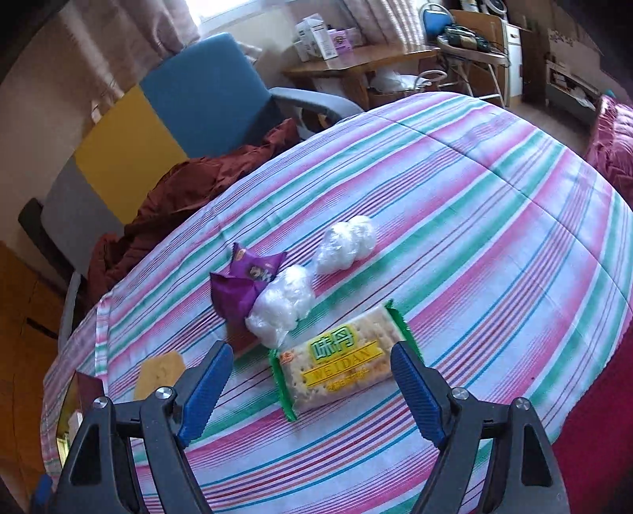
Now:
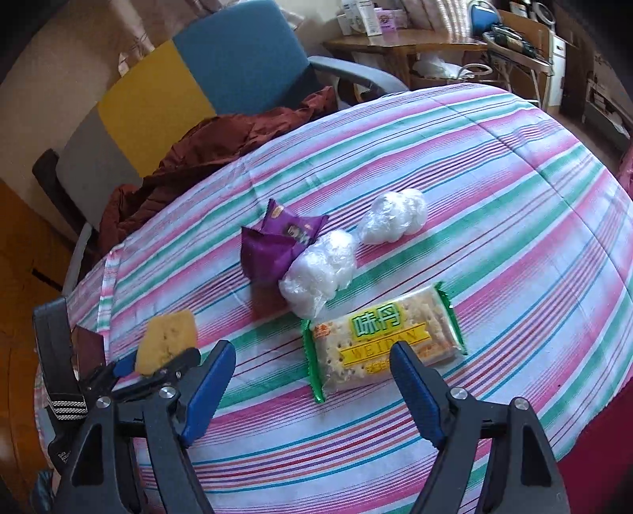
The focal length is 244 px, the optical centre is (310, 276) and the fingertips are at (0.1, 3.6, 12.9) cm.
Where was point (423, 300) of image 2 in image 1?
[373, 320]
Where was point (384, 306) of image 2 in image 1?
[338, 329]
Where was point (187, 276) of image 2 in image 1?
[171, 319]
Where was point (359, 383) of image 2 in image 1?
[325, 401]
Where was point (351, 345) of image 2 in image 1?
[312, 368]
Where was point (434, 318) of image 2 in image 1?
[385, 335]
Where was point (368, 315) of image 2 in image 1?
[324, 339]
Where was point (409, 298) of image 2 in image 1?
[360, 320]
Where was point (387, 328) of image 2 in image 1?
[342, 349]
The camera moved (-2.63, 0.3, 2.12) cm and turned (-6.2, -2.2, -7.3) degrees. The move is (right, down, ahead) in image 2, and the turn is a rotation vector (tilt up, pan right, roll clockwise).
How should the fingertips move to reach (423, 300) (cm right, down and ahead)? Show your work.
Match in image 1: (373, 320)
Lens distortion: too large to triangulate
Estimated depth ≈ 15.1 cm
Right of the camera ≈ 7.5 cm
Down from the camera ≈ 1.6 cm
From the fingertips = (right, down, depth) − fingertips = (7.5, 1.6, 15.1) − (0.1, 3.6, 12.9) = (7.4, -2.0, 2.2) cm
Would closing now pinch that exact spot? no
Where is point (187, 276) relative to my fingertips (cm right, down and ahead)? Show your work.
Match in image 1: (171, 319)
Lens distortion: too large to triangulate
Estimated depth ≈ 26.5 cm
Right of the camera ≈ -14.8 cm
Down from the camera ≈ 0.0 cm
From the fingertips = (right, down, depth) − fingertips = (-14.8, 0.0, 26.5) − (0.1, 3.6, 12.9) = (-14.9, -3.6, 13.6) cm
Would closing now pinch that exact spot? no
